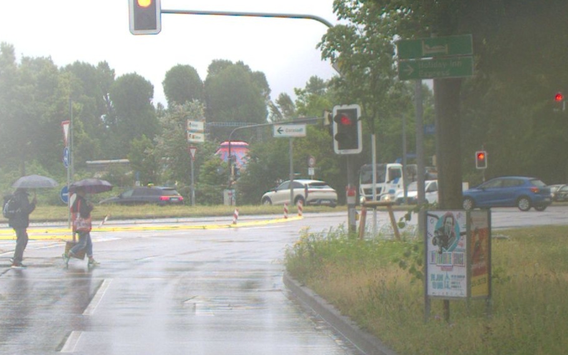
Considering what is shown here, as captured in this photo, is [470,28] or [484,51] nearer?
[484,51]

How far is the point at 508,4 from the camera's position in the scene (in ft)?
77.8

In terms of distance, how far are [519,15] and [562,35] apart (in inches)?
32.8

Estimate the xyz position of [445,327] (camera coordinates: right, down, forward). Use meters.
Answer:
(1.52, 1.41, 20.18)

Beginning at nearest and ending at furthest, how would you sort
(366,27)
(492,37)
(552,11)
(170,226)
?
(492,37), (552,11), (366,27), (170,226)

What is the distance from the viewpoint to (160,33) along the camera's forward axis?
1696 inches

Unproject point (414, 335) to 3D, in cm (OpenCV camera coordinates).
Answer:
(124, 150, 2042)

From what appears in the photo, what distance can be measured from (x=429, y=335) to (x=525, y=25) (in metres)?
4.68

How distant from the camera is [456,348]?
60.7 ft

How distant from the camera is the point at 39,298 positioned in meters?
40.8

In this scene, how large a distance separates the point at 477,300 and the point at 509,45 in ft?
10.2

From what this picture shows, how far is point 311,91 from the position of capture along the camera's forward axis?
80.1 m

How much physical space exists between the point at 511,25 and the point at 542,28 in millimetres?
3187

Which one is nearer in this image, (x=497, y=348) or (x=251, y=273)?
(x=497, y=348)

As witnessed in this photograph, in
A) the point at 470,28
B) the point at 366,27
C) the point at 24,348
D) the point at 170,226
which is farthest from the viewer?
the point at 170,226

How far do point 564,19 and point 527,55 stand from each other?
1.38 meters

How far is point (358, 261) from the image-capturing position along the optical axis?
104 ft

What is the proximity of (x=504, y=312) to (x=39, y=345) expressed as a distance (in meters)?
23.0

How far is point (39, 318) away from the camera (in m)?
40.7

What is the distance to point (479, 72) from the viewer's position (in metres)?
21.5

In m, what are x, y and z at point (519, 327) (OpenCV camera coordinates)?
(2.01, 1.28, 18.47)

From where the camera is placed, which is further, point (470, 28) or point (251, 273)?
point (251, 273)

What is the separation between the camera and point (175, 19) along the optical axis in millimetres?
43010
